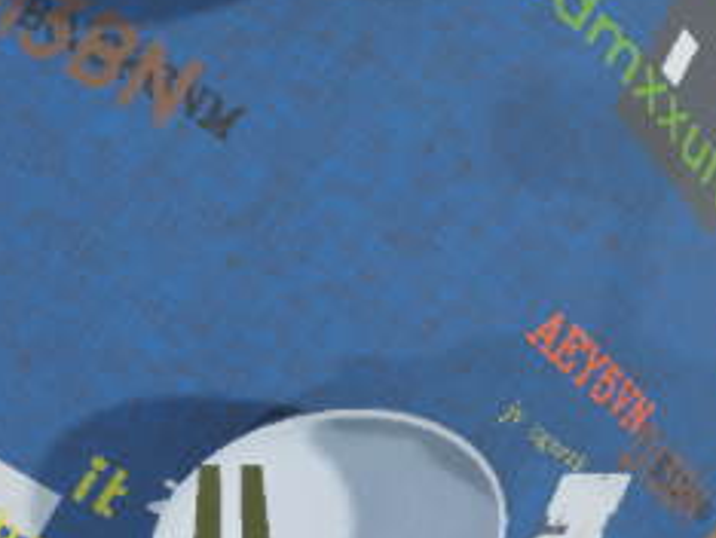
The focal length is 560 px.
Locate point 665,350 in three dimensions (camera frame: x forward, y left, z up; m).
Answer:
(0.277, -0.172, -0.037)

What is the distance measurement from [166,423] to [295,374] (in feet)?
0.202

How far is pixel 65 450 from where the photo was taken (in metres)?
0.222

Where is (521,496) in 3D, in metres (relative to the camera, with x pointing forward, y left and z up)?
(0.280, -0.094, -0.119)

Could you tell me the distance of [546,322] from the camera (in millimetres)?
256

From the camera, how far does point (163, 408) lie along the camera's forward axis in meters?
0.227

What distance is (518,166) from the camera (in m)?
0.235

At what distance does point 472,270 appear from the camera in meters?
0.241

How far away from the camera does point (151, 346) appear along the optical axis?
219mm

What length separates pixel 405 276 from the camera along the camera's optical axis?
0.236 m

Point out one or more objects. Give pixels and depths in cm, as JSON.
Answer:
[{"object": "card", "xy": [570, 530], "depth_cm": 29.5}, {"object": "bowl", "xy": [356, 518], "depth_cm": 25.7}]

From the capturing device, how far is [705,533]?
1.095 feet
